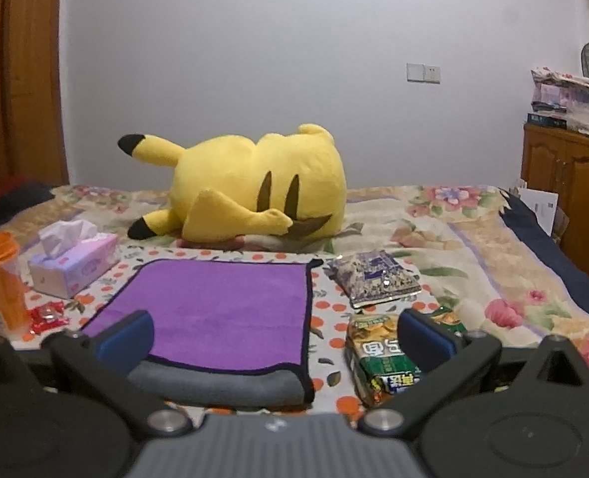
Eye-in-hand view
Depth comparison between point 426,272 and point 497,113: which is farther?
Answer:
Point 497,113 is farther.
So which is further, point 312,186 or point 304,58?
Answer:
point 304,58
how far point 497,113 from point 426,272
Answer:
About 1.46 metres apart.
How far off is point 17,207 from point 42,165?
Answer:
The distance is about 1.06 metres.
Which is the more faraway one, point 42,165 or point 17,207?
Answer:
It's point 42,165.
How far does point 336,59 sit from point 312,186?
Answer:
Estimated: 1.19 metres.
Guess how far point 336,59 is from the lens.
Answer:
Estimated at 1.62 metres.
